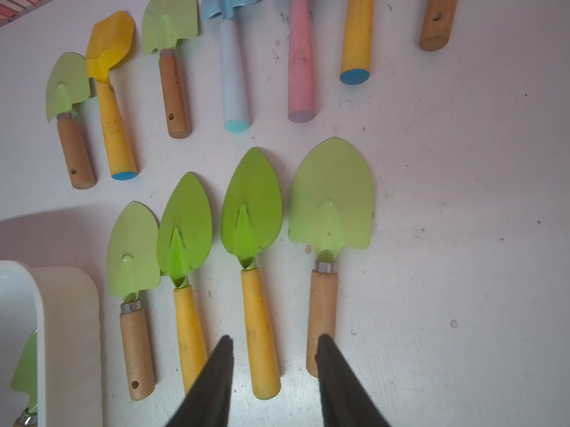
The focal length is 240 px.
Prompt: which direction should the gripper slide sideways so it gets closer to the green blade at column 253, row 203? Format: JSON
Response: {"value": "left"}

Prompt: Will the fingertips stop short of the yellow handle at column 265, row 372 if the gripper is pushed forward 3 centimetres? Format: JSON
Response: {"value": true}

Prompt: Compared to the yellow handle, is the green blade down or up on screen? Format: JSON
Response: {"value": "up"}

